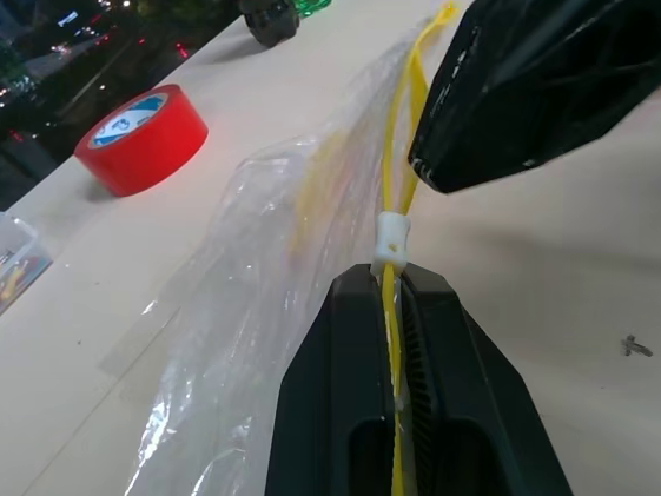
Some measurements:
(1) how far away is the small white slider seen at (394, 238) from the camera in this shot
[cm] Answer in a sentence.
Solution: The small white slider seen at (394, 238) lies at roughly 8.9 cm from the camera.
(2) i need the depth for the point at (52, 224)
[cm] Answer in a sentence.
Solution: Seen from the camera, the point at (52, 224) lies at a depth of 43.2 cm.
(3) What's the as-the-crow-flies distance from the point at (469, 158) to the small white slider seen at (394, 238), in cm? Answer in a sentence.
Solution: The Euclidean distance from the point at (469, 158) to the small white slider seen at (394, 238) measures 2.0 cm.
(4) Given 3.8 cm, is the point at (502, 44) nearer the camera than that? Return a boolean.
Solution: False
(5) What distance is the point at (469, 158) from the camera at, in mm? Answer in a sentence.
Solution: The camera is separated from the point at (469, 158) by 81 mm.
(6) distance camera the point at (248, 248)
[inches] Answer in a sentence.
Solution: In camera coordinates, the point at (248, 248) has a depth of 10.0 in.
